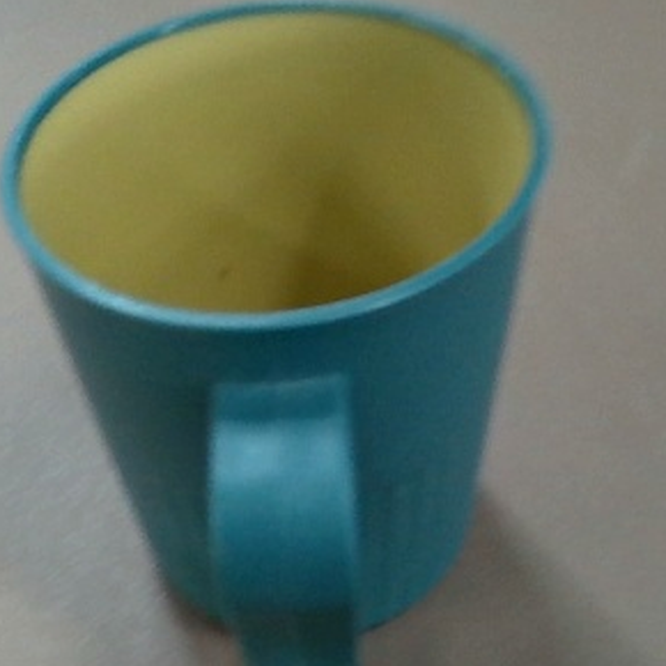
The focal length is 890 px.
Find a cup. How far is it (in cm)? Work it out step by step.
Pixel: (267, 203)
Endpoints: (208, 12), (449, 566)
Size in the image = √((449 − 208)² + (566 − 12)²) = 604 px
Real size ≈ 11.6 cm
Depth = focal length × real size ÷ size in the image = 890 × 11.6 ÷ 604 = 17.1 cm
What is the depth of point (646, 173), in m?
0.273
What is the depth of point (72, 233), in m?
0.151
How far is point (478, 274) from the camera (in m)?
0.116
